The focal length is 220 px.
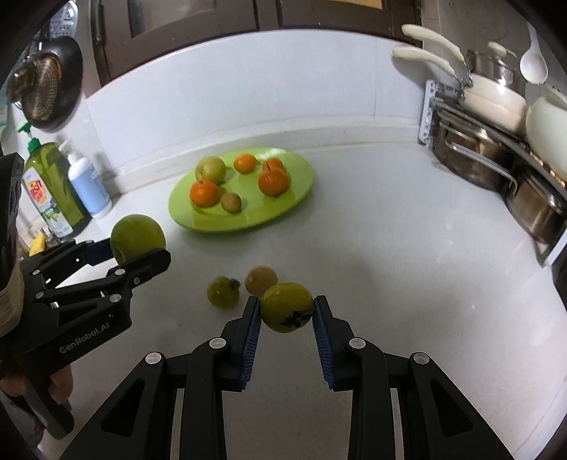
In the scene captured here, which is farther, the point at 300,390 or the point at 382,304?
the point at 382,304

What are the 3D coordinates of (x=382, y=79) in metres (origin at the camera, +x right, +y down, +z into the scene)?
(0.198, -0.339, 0.323)

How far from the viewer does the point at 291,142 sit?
39.9 cm

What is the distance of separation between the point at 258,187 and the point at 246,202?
0.04 metres

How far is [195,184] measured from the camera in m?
0.28

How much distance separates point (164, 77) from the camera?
26.1 centimetres

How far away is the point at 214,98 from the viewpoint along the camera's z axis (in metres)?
0.32

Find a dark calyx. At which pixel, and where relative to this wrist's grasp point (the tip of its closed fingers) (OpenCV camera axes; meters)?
(293, 320), offset (0.003, 0.003, -0.020)

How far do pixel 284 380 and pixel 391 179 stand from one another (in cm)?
32.1

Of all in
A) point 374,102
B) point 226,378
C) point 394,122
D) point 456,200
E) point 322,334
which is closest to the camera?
point 226,378

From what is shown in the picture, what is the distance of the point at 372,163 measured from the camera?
0.35 meters

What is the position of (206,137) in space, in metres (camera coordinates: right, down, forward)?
(-0.157, -0.208, 0.370)

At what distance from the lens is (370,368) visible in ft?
0.20

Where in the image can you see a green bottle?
[50,184]

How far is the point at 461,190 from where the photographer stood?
29.3cm

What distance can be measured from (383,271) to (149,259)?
208 millimetres

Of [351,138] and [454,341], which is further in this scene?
[351,138]

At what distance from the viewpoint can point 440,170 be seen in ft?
1.11

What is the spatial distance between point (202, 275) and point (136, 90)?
1.232 ft
